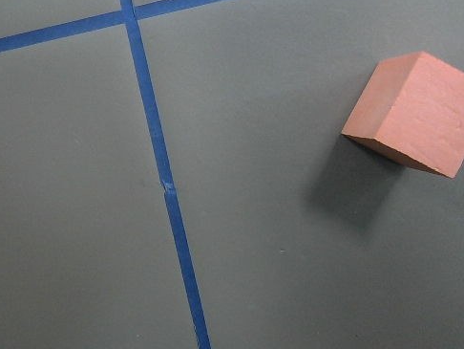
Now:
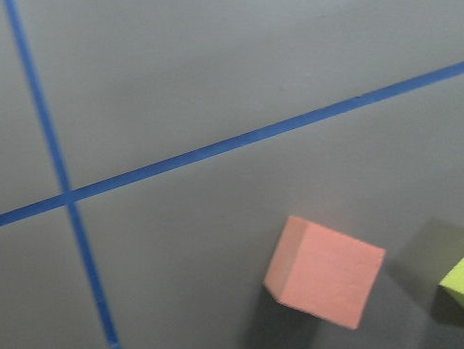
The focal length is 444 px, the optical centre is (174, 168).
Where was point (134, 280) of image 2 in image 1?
[196, 117]
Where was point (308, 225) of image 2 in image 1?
[420, 55]
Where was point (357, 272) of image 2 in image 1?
out of view
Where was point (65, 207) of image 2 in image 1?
[125, 26]
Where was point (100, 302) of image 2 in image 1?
[156, 138]
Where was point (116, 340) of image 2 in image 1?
[170, 180]
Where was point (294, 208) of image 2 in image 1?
[387, 53]
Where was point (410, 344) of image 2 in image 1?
out of view
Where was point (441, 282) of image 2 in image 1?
out of view
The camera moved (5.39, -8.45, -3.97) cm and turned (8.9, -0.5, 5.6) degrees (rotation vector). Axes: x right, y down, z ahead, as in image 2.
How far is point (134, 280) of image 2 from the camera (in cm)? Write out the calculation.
Same point in image 1: (196, 117)
Lens distortion: small
Corrected for the turn = (196, 117) rotated by (-8.9, 0.5, -5.6) degrees = (198, 184)
Parallax in y = 184 − 280 = -96 px
Pixels from centre = 184 − 168 = 16 px
Depth = (focal length × move down − pixels from centre × move ahead) ÷ parallax = (444 × (-8.45) − 16 × (-3.97)) ÷ (-96) = (-3751.8 − (-63.52)) ÷ (-96) = -3688.28 ÷ (-96) = 38.4 cm
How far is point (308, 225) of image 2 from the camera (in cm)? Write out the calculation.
Same point in image 1: (420, 55)
Lens distortion: small
Corrected for the turn = (420, 55) rotated by (-8.9, 0.5, -5.6) degrees = (409, 103)
Parallax in y = 103 − 225 = -122 px
Pixels from centre = 103 − 168 = -65 px
Depth = (focal length × move down − pixels from centre × move ahead) ÷ parallax = (444 × (-8.45) − (-65) × (-3.97)) ÷ (-122) = (-3751.8 − 258.05) ÷ (-122) = -4009.85 ÷ (-122) = 32.9 cm
